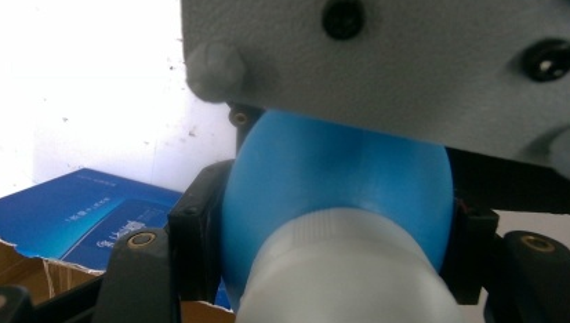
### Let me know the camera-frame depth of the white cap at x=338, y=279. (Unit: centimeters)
About 4.7 centimeters

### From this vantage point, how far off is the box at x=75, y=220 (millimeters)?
About 268 millimeters

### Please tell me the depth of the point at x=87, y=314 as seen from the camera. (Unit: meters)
About 0.059 meters

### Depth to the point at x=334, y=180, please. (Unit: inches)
About 2.6 inches

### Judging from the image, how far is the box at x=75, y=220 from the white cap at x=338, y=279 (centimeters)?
About 29.9 centimeters

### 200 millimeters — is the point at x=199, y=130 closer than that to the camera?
No

